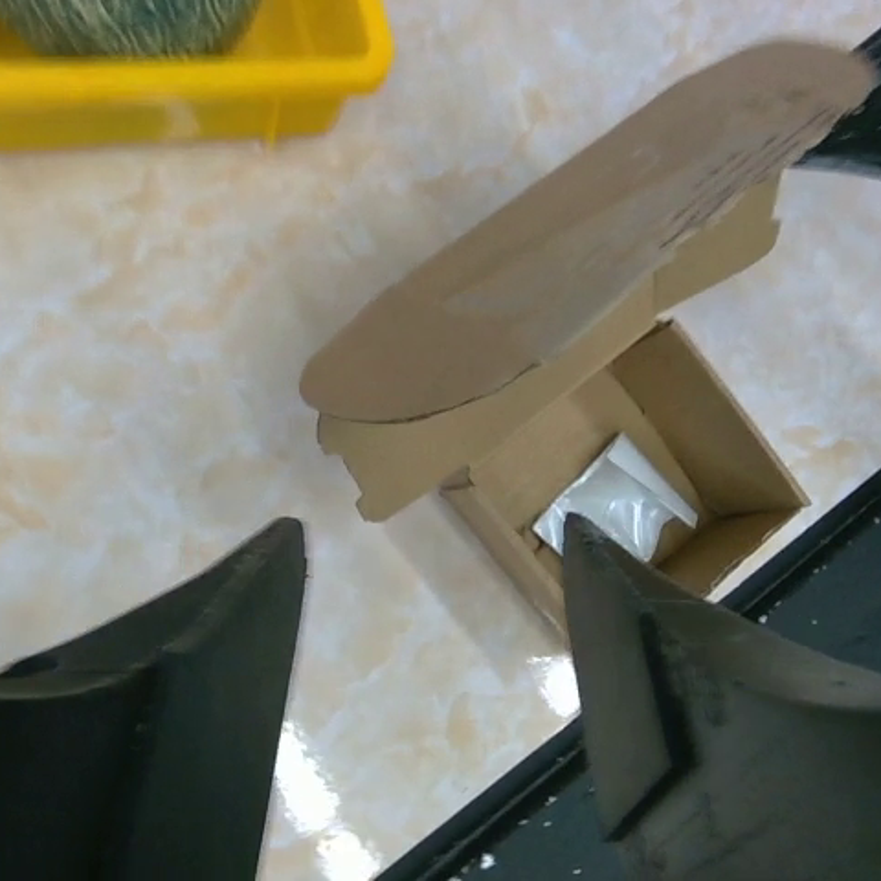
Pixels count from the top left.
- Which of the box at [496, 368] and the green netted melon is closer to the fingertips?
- Out of the green netted melon and the box at [496, 368], the TCP is closer to the box.
